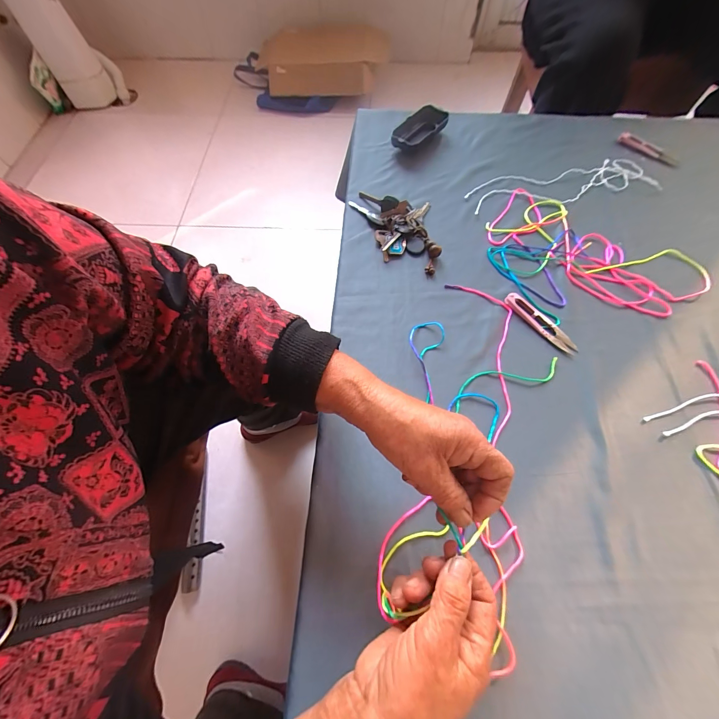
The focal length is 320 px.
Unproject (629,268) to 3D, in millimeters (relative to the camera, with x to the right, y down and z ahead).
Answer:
(373, -126, 442)

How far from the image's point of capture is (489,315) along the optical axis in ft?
1.350

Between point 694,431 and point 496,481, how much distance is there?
0.288 meters

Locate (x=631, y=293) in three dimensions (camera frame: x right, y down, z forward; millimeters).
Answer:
(361, -87, 425)

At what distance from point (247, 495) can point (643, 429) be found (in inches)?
28.44

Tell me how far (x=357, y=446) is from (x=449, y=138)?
0.591m

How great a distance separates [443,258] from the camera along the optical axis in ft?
1.492

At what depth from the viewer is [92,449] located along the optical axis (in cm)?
20.4

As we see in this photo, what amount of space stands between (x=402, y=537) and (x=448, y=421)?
14.8cm

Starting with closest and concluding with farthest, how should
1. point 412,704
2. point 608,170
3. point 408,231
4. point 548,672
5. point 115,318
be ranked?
1. point 412,704
2. point 115,318
3. point 548,672
4. point 408,231
5. point 608,170

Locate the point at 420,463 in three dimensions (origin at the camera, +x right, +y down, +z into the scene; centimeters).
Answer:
(4.3, 7.3, 22.6)

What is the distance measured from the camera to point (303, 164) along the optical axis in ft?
4.333

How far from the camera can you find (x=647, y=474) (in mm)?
330

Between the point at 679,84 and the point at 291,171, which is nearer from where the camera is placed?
the point at 679,84

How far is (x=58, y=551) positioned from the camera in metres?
0.174

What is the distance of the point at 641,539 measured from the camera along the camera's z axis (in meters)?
0.305

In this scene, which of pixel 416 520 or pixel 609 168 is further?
pixel 609 168

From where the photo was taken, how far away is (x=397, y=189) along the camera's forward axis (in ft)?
1.692

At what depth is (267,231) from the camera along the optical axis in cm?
110.3

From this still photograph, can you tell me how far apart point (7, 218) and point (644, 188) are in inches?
30.14

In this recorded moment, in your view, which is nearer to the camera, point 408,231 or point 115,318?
point 115,318

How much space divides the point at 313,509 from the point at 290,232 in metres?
0.994

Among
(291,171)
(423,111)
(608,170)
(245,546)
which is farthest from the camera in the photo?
(291,171)
